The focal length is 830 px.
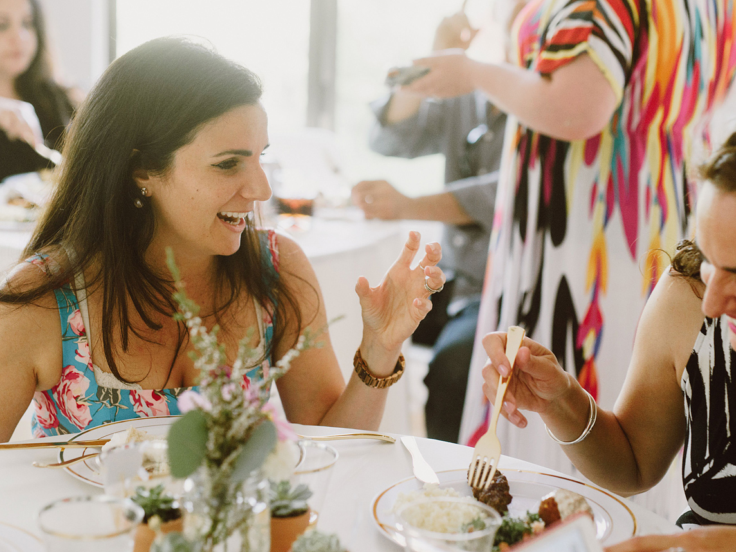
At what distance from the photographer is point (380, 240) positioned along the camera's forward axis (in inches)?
95.4

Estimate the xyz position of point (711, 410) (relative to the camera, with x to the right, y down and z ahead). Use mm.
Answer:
(476, 187, 1144)

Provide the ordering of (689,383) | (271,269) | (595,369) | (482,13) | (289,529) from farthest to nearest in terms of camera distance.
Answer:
(482,13), (595,369), (271,269), (689,383), (289,529)

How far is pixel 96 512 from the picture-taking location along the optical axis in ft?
2.40

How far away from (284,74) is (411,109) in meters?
1.90

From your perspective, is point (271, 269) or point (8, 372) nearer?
point (8, 372)

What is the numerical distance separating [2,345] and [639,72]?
53.0 inches

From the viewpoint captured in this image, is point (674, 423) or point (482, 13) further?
point (482, 13)

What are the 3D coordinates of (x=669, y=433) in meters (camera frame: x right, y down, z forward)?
(0.46, 0.24, 1.27)

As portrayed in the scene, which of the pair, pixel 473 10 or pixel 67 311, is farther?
pixel 473 10

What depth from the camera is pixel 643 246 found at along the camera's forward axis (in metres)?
1.84

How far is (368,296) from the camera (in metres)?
1.32

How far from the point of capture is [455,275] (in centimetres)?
302

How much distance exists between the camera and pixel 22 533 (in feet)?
2.86

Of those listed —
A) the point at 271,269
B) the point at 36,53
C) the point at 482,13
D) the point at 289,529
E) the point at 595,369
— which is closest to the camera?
the point at 289,529

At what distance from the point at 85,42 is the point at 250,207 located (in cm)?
307

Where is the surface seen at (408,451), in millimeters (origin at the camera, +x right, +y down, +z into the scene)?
(56, 240, 1137)

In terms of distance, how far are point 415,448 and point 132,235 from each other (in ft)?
2.06

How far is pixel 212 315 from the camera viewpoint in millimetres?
1453

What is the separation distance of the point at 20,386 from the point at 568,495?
85 centimetres

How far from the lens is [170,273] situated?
146cm

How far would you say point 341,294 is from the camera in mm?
2203

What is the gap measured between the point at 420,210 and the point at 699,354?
1.49 metres
